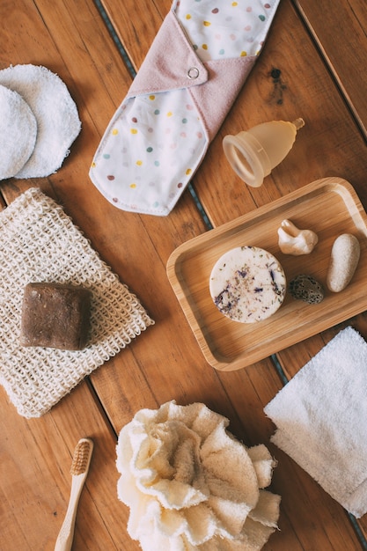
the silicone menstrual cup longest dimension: 6.5 centimetres
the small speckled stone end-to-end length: 2.8 centimetres
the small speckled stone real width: 1.9 centimetres
